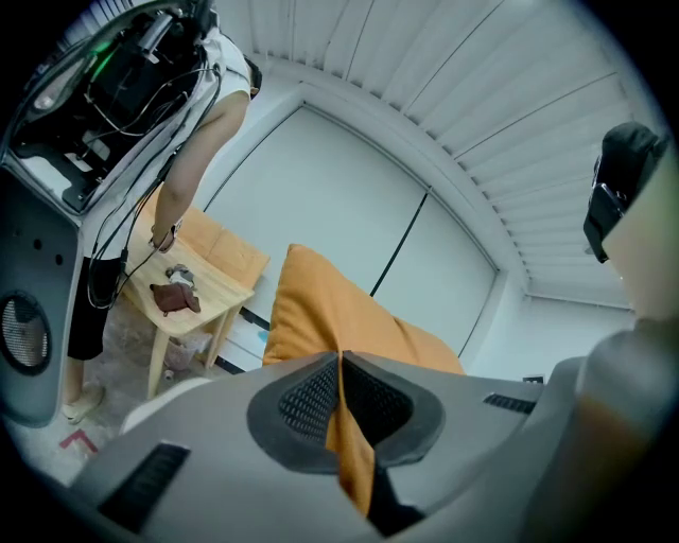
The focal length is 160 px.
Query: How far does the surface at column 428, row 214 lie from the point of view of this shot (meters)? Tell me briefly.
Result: The depth is 1.58 m.
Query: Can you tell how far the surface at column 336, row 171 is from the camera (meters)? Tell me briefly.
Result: 1.37 m, roughly.
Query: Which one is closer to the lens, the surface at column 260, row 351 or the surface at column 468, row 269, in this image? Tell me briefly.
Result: The nearer one is the surface at column 260, row 351.
